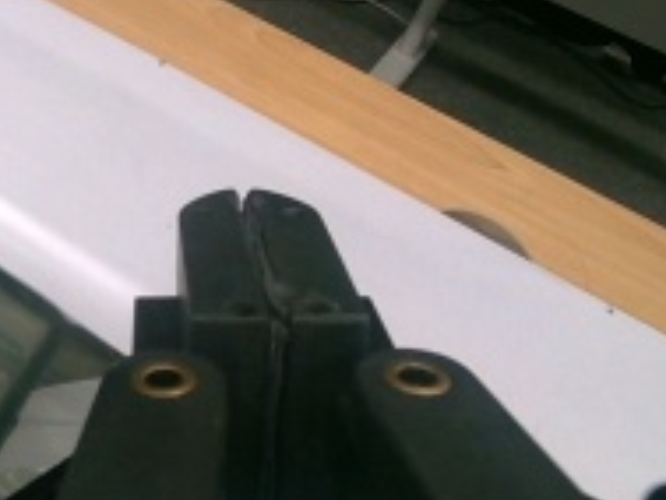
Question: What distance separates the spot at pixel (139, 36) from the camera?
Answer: 0.354 m

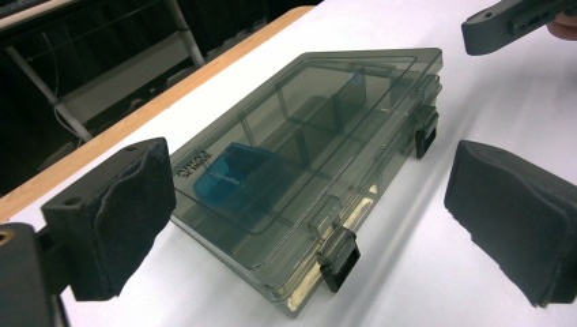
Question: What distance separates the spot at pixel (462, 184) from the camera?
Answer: 0.085 m

